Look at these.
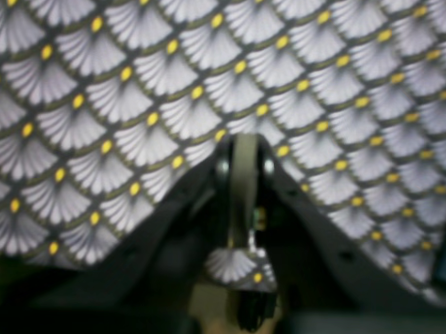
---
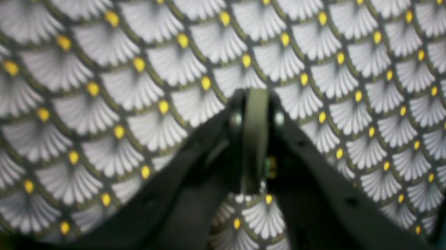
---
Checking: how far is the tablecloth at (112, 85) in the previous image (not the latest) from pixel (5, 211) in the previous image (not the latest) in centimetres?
roughly 9.0 centimeters
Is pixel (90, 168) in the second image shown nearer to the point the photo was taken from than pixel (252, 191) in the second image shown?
no
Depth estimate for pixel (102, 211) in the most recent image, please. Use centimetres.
It's 15.9 centimeters away.
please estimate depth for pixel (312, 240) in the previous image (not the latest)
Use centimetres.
Its depth is about 6.7 centimeters.
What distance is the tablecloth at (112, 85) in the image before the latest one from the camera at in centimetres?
It's roughly 15.0 centimeters from the lens.
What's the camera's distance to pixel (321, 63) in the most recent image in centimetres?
Estimated at 15.6 centimeters.
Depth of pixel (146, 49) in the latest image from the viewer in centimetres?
Looks like 15.2 centimeters.
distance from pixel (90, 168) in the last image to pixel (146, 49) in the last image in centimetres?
roughly 7.7 centimeters
